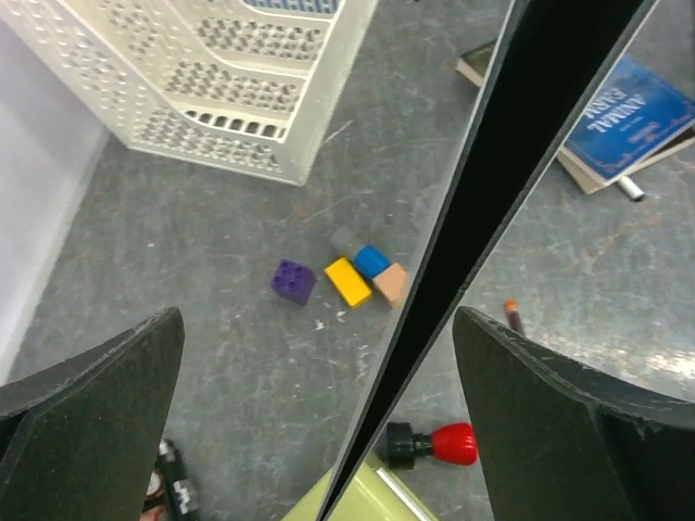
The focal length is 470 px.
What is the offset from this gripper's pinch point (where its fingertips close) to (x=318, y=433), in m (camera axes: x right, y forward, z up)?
(-0.019, 0.301, -0.148)

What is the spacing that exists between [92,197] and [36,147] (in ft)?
0.280

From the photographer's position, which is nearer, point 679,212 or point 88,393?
point 88,393

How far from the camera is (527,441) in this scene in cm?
9.9

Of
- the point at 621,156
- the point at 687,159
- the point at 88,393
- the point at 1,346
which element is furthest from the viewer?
the point at 1,346

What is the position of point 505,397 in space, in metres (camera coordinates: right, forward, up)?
(0.036, 0.110, -0.032)

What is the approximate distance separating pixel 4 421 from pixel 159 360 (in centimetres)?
6.1

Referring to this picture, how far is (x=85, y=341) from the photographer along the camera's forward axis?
519 millimetres

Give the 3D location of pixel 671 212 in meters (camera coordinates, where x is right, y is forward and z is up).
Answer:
(0.320, 0.478, 0.048)

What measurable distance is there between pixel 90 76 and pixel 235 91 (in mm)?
187

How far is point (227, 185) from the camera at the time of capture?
566 millimetres

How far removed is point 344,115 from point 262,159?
0.127 m

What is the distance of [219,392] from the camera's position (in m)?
0.477

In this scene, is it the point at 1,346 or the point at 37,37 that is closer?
the point at 37,37

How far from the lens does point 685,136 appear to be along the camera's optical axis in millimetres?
500

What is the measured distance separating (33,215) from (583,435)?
0.652 meters

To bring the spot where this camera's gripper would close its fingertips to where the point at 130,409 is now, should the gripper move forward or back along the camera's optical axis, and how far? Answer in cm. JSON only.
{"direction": "back", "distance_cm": 4.4}

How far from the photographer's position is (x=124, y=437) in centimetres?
10.0

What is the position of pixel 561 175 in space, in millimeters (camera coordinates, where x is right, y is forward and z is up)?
(227, 509, 91)

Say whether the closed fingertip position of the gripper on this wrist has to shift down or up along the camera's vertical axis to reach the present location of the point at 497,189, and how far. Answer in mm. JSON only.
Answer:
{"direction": "up", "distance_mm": 31}

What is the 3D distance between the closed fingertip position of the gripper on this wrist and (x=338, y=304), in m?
0.345

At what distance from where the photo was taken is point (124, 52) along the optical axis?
1.804ft

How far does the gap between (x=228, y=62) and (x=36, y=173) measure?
28.7cm

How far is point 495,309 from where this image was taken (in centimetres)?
46.9

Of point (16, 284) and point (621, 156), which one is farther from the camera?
point (16, 284)

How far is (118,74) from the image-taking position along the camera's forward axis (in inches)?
17.69

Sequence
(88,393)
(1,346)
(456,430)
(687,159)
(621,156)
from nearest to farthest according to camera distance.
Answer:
(88,393) → (456,430) → (621,156) → (687,159) → (1,346)
